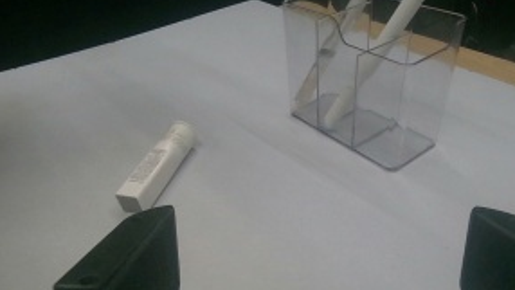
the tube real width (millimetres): 24
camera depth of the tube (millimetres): 291
